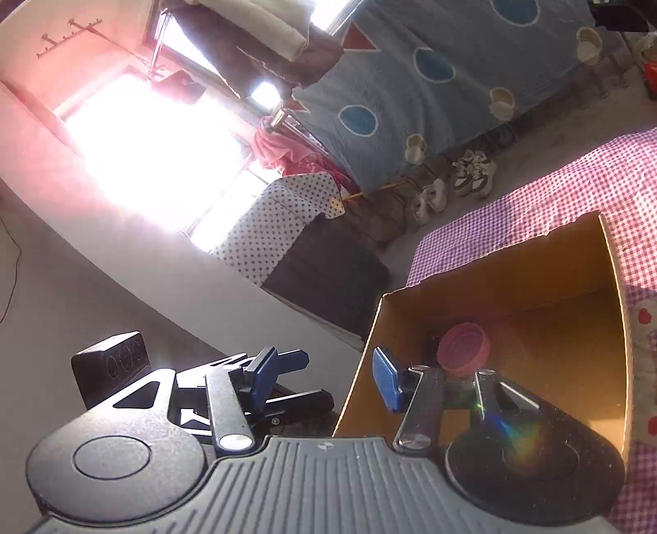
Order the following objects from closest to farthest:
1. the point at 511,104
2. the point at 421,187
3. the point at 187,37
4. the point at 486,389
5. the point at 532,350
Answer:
the point at 486,389 → the point at 532,350 → the point at 187,37 → the point at 511,104 → the point at 421,187

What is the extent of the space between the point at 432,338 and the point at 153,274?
84.9cm

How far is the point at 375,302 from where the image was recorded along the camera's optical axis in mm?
1405

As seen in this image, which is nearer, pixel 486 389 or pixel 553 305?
pixel 486 389

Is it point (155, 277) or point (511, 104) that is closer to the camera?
point (155, 277)

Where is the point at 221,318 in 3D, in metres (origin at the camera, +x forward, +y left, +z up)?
(0.967, 0.344, -0.127)

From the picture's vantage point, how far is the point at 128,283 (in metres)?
0.821

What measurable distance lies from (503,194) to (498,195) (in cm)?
2.7

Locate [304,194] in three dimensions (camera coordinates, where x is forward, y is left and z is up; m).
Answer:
(1.295, 0.093, 0.369)

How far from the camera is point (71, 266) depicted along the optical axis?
2.751ft

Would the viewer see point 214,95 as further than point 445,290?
Yes

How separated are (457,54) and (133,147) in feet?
6.018

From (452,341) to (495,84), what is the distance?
1.228 metres

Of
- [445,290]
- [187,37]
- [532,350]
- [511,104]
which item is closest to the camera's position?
[532,350]

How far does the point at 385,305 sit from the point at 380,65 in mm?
1256

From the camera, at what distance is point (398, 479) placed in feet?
0.150

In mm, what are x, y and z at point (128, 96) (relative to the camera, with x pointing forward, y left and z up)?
(1515, 1373, 1274)

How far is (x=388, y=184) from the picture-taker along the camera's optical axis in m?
1.697

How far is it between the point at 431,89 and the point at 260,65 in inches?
29.68

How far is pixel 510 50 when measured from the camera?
80.2 cm

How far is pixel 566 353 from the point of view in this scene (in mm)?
232

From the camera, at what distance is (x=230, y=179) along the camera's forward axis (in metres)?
1.832

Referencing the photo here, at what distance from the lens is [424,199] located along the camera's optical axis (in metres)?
1.520
